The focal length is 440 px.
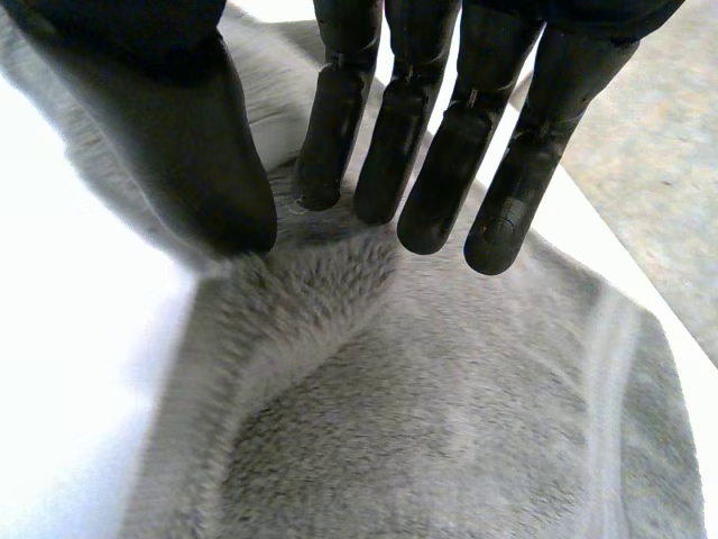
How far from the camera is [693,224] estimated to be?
2.008 ft

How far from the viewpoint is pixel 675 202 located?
635 mm

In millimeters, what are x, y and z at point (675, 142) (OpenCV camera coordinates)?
(476, -184, 649)

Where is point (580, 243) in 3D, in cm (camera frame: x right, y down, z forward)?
(28.7, -2.9, 56.1)

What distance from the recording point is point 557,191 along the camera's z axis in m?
0.657

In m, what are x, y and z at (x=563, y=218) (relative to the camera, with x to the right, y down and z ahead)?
(0.279, -0.063, 0.588)

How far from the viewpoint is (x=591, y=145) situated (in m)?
0.752

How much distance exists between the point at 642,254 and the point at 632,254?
0.014m

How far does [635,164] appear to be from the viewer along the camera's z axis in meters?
0.689

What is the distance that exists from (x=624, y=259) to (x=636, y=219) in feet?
0.281

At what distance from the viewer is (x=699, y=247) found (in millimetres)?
601

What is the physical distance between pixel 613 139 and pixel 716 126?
0.138m

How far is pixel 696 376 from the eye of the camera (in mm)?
496

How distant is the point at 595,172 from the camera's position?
0.740 m

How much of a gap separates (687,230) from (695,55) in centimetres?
26.7

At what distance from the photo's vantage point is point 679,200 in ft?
2.071
